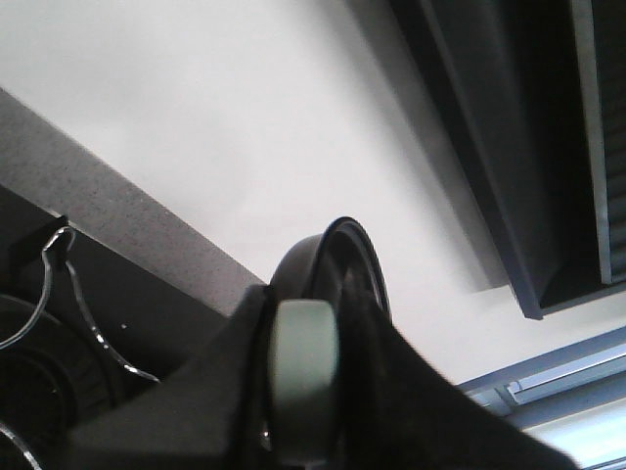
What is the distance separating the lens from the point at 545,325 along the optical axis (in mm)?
930

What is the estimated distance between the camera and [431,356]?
954mm

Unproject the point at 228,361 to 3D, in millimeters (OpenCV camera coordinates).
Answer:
(-15, 26, 83)

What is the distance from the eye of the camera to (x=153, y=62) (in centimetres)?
40.0

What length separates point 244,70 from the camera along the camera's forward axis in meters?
0.42

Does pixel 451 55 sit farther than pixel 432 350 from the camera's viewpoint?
No

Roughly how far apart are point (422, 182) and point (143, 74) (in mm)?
327

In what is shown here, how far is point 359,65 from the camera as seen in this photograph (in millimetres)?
431

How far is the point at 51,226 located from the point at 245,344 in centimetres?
26.1

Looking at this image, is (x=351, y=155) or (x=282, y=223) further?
(x=282, y=223)

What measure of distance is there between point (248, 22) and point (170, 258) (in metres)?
0.25

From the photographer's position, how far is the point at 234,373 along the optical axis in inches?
3.11

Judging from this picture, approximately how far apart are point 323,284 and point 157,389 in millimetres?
140

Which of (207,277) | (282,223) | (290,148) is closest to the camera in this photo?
(290,148)

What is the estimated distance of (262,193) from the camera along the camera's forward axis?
54.1cm

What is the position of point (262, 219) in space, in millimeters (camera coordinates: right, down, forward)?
(-62, 8, 575)

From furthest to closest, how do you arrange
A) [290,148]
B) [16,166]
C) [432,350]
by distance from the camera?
1. [432,350]
2. [290,148]
3. [16,166]

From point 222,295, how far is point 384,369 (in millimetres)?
500

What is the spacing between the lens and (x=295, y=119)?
0.47m

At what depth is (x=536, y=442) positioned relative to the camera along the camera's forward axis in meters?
0.06

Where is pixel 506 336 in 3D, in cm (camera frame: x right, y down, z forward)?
(37.5, 23.9, 94.0)

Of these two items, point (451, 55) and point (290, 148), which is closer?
point (451, 55)

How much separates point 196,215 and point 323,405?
0.49m
